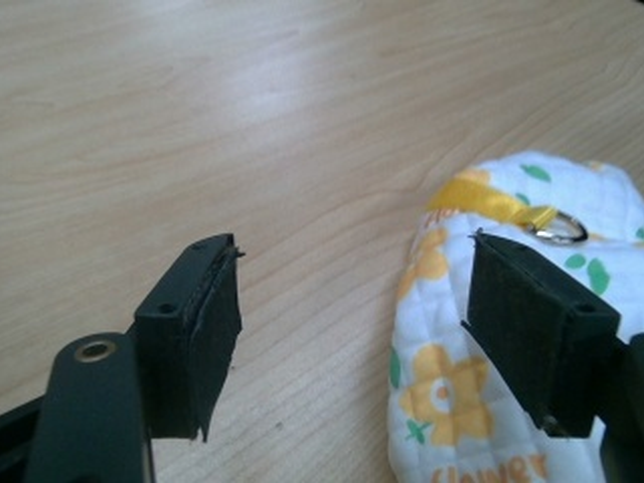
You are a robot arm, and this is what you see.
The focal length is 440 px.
From where this photo was taken, how far away is the spot at pixel (x=361, y=447) in centimetres? 15.8 cm
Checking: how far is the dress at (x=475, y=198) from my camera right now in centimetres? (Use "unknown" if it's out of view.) unknown
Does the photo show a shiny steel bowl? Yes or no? no
Which is farther out, the spot at pixel (x=612, y=359) or the spot at pixel (x=284, y=234)? the spot at pixel (x=284, y=234)
Give the pixel coordinates of the cloth. (Use "unknown" if it's out of view.) (x=431, y=393)
